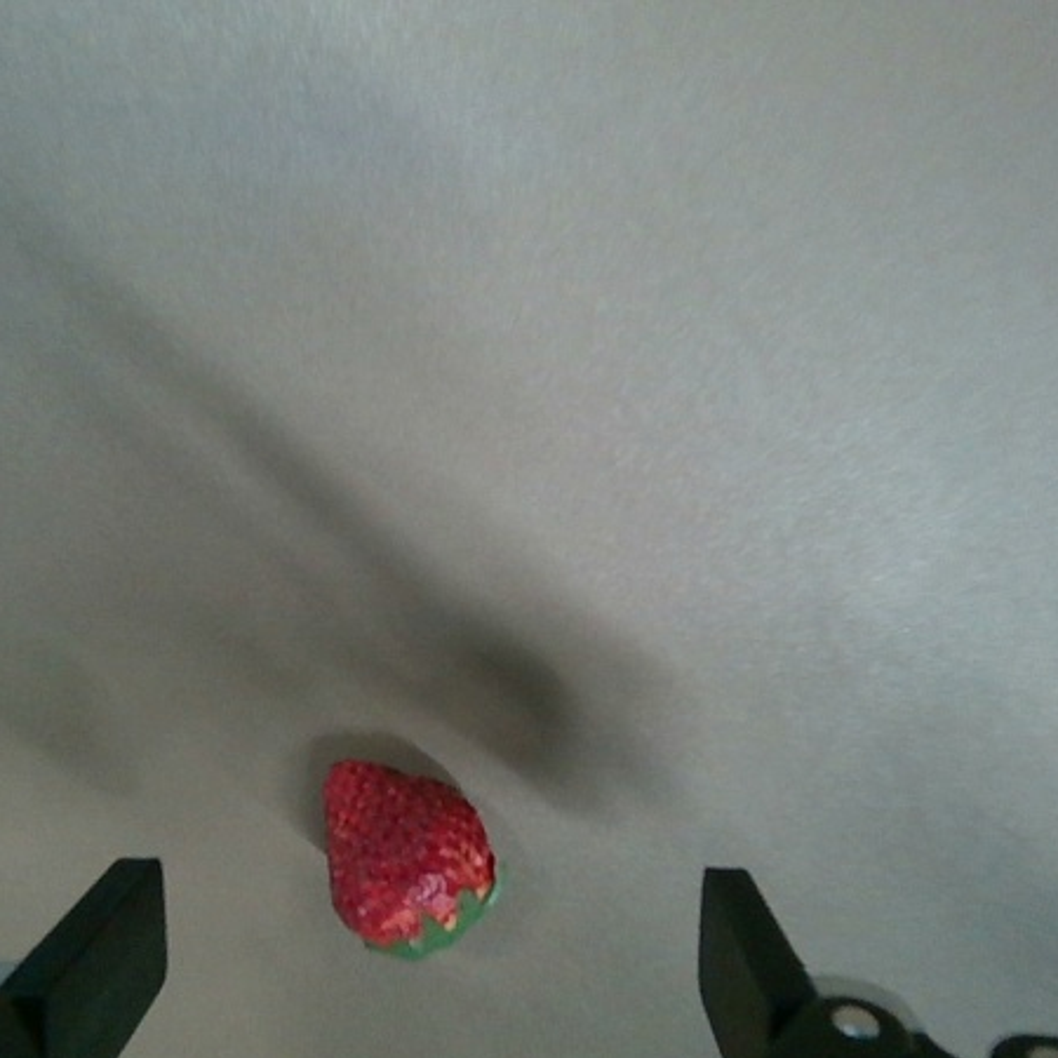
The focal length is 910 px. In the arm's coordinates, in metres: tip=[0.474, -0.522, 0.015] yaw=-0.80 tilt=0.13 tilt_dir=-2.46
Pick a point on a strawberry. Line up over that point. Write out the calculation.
Strawberry: pixel (410, 854)
Going straight down, the gripper lands at: (435, 913)
Gap right in the picture ≈ -0.005 m
Gap up in the picture ≈ 0.011 m
Picture right, in the arm's axes = (cos(yaw), sin(yaw)) = (cos(-0.80), sin(-0.80)) = (0.697, -0.717)
Picture up, in the arm's axes = (-sin(yaw), cos(yaw)) = (0.717, 0.697)
Move = gap right · picture right + gap up · picture up = -0.005 · (0.697, -0.717) + 0.011 · (0.717, 0.697) = (0.004, 0.011) m
Target = tip + move = (0.474, -0.522) + (0.004, 0.011) = (0.478, -0.511) m
Distance to move = √(0.004² + 0.011²) = 0.012 m
Lined up before moving (within 0.02 m)? 0.012 < 0.02, so yes
